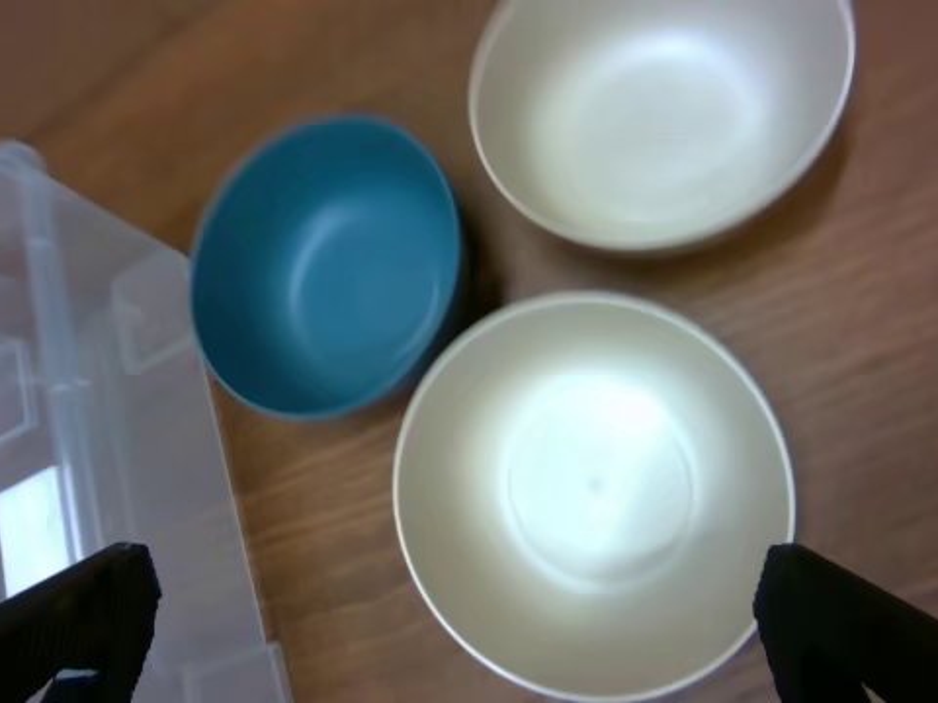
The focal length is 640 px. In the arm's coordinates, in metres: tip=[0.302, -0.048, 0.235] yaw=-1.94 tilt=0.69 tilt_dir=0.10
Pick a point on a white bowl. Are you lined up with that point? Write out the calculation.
White bowl: at (595, 506)
Spot straight below the gripper: (617, 499)
Offset right in the picture ~ -0.011 m
Offset up in the picture ~ -0.004 m
Picture right, in the arm's axes = (cos(yaw), sin(yaw)) = (cos(-1.94), sin(-1.94)) = (-0.361, -0.933)
Picture up, in the arm's axes = (-sin(yaw), cos(yaw)) = (0.933, -0.361)
Move = offset right * picture right + offset up * picture up = -0.011 * (-0.361, -0.933) + (-0.004) * (0.933, -0.361) = (0.000, 0.012) m
Target = tip + move = (0.302, -0.048) + (0.000, 0.012) = (0.302, -0.036) m
Length of the move = sqrt(0.000**2 + 0.012**2) = 0.012 m
Lined up (within 0.02 m)? 0.012 < 0.02, so yes
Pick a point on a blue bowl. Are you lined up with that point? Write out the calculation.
Blue bowl: at (329, 241)
Spot straight below the gripper: (617, 499)
Offset right in the picture ~ -0.174 m
Offset up in the picture ~ 0.157 m
Picture right, in the arm's axes = (cos(yaw), sin(yaw)) = (cos(-1.94), sin(-1.94)) = (-0.361, -0.933)
Picture up, in the arm's axes = (-sin(yaw), cos(yaw)) = (0.933, -0.361)
Move = offset right * picture right + offset up * picture up = -0.174 * (-0.361, -0.933) + 0.157 * (0.933, -0.361) = (0.209, 0.106) m
Target = tip + move = (0.302, -0.048) + (0.209, 0.106) = (0.511, 0.058) m
Length of the move = sqrt(0.209**2 + 0.106**2) = 0.234 m
Lined up (within 0.02 m)? 0.234 >= 0.02, so no
